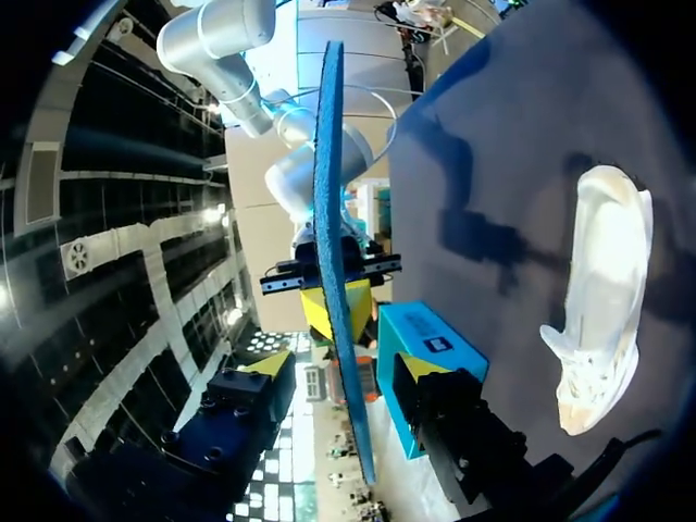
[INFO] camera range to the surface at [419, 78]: 1676mm.
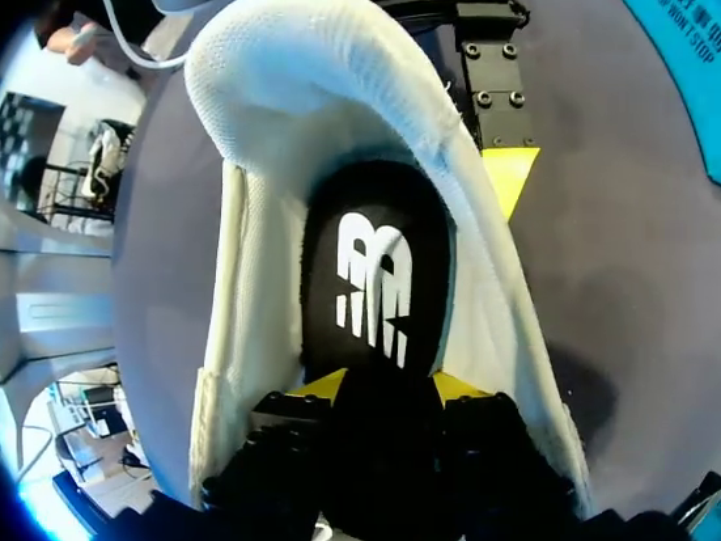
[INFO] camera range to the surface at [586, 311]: 104mm.
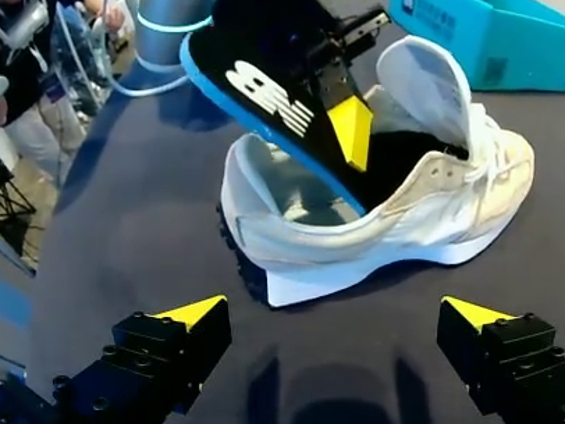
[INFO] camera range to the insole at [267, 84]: 130mm.
